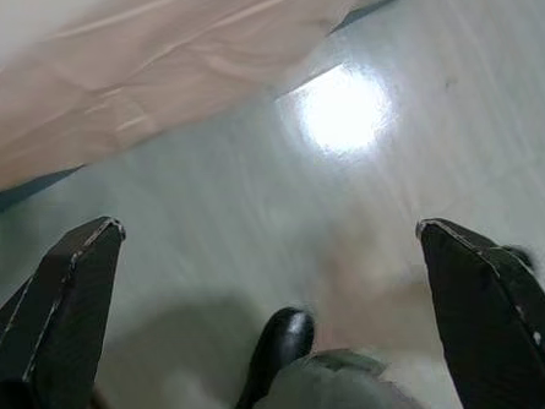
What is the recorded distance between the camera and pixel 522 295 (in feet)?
0.265

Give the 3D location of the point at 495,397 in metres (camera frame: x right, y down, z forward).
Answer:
(0.035, 0.030, 0.082)

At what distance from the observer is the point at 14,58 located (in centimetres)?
26.1

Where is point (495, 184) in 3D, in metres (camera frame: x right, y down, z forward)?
(0.302, -0.028, 0.701)

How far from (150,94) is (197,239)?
1.227 feet

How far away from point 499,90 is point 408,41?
0.462 ft

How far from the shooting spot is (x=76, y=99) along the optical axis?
0.289 metres

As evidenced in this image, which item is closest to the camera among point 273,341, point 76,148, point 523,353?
point 523,353

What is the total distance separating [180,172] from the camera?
2.201 ft

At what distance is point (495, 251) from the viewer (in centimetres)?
9.1

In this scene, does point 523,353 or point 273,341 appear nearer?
point 523,353

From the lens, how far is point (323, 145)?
680mm

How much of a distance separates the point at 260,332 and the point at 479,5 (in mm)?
534

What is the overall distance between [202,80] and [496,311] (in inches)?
11.38

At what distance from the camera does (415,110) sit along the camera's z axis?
27.10 inches

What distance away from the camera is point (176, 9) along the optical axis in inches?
10.35

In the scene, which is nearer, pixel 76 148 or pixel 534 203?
pixel 76 148

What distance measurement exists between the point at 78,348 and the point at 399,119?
655 mm

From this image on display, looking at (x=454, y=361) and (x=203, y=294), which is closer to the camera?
(x=454, y=361)

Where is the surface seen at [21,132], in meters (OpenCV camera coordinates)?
(-0.154, -0.044, 0.295)

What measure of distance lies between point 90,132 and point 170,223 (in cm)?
34.0

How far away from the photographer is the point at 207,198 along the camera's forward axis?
2.212 feet

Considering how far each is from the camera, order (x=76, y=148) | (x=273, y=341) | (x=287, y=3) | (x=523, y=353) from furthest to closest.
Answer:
1. (x=273, y=341)
2. (x=76, y=148)
3. (x=287, y=3)
4. (x=523, y=353)
